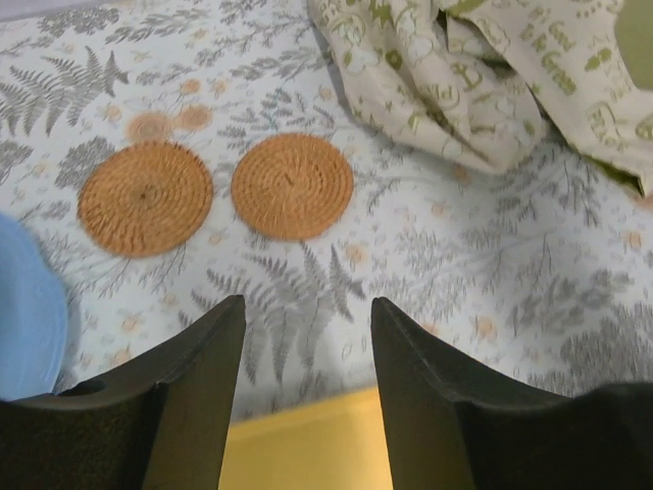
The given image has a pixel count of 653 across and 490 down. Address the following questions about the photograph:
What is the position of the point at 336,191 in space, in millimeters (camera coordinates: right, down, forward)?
(8, -43, 355)

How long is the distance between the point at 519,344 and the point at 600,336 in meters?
0.059

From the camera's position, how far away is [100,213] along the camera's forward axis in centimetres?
34.3

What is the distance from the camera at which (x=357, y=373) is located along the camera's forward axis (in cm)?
29.9

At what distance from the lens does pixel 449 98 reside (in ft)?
1.077

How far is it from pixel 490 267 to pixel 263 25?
0.324m

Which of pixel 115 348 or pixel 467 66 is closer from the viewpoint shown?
pixel 115 348

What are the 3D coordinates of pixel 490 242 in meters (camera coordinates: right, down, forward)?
(0.127, -0.002, 0.344)

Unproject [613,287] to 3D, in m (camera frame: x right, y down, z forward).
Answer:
(0.214, 0.032, 0.330)

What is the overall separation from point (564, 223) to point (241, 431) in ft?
0.949

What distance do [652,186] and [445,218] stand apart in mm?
171

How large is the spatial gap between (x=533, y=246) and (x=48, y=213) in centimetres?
38.6

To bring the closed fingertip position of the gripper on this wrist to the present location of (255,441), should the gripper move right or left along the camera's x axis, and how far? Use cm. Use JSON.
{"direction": "left", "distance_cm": 3.8}

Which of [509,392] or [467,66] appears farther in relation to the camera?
[467,66]

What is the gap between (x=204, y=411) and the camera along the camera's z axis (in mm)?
96

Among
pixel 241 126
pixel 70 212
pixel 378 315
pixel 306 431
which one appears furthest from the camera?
pixel 241 126

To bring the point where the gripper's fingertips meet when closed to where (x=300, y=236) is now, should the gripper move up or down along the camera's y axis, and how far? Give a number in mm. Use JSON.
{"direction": "up", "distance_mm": 27}

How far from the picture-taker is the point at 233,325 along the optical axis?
5.05 inches

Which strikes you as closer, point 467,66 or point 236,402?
point 236,402

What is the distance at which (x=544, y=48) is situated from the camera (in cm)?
36.2

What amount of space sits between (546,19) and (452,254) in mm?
212

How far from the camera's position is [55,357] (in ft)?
0.916

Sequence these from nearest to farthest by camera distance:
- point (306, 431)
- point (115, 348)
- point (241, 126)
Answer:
point (306, 431)
point (115, 348)
point (241, 126)

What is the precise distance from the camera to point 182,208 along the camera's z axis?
0.346 metres

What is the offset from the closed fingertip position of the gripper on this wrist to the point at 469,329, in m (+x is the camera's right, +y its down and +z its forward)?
(0.108, 0.040, 0.165)

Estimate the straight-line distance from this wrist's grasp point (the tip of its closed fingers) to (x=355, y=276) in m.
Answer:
0.183

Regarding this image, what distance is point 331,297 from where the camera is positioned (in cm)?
32.1
